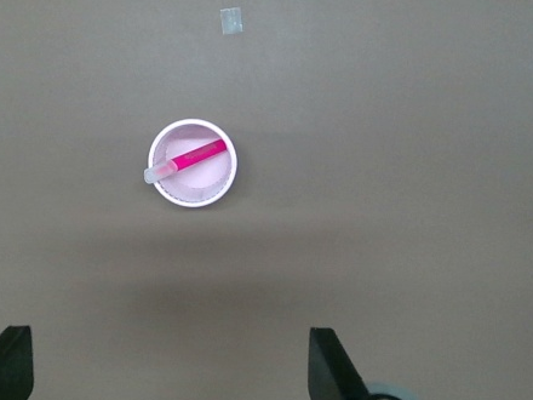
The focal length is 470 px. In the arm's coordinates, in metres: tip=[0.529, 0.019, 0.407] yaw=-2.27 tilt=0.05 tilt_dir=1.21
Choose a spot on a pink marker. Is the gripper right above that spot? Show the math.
Pink marker: pixel (162, 170)
Going straight down, the gripper lands at: (210, 177)
Offset right in the picture ≈ -0.047 m
Offset up in the picture ≈ 0.018 m
Picture right, in the arm's axes = (cos(yaw), sin(yaw)) = (cos(-2.27), sin(-2.27)) = (-0.644, -0.765)
Picture up, in the arm's axes = (-sin(yaw), cos(yaw)) = (0.765, -0.644)
Move = offset right · picture right + offset up · picture up = -0.047 · (-0.644, -0.765) + 0.018 · (0.765, -0.644) = (0.044, 0.024) m
Target = tip + move = (0.529, 0.019) + (0.044, 0.024) = (0.573, 0.043) m
Distance to move = √(0.044² + 0.024²) = 0.050 m
Lined up (within 0.02 m)? 0.050 ≥ 0.02, so no
